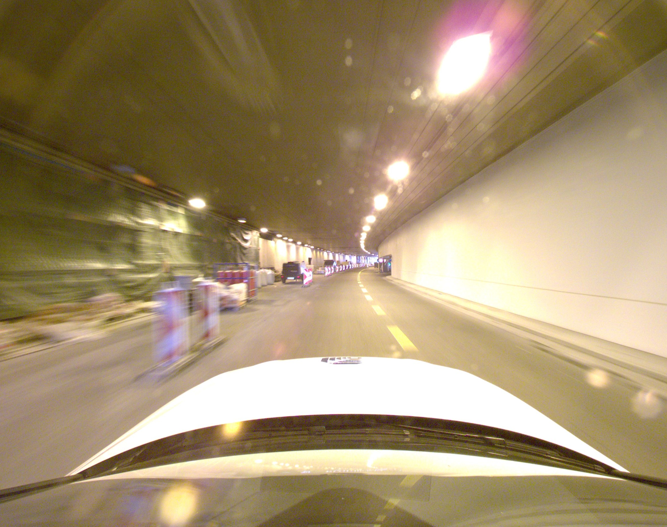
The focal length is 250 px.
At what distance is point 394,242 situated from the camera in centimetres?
2362

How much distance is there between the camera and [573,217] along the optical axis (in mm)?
4941

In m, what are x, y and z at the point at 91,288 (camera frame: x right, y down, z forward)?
(-6.94, 0.75, 7.03)

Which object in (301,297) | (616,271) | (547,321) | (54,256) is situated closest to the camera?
(616,271)

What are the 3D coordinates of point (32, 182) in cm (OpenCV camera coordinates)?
(-721, -185, 589)

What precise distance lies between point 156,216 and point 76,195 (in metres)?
2.83

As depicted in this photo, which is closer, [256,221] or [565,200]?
[565,200]

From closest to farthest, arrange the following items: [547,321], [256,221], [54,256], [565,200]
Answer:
[565,200], [547,321], [54,256], [256,221]

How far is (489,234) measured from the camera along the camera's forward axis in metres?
7.73

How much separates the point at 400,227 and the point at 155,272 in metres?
16.5

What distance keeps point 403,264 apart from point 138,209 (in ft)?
54.4

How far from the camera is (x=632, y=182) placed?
3921 millimetres

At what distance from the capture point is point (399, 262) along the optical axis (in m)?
21.3

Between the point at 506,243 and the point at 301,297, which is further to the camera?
the point at 301,297

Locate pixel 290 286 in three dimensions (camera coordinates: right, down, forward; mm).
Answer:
(-3312, 1654, 17430)

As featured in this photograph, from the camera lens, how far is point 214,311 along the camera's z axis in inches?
186

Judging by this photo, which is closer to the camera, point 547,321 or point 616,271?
point 616,271

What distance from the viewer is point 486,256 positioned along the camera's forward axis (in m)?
7.93

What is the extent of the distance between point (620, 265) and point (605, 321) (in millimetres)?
984

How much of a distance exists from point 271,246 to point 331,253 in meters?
39.9

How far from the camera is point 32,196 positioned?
5.80 metres

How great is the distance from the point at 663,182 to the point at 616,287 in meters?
1.68

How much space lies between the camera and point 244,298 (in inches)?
346
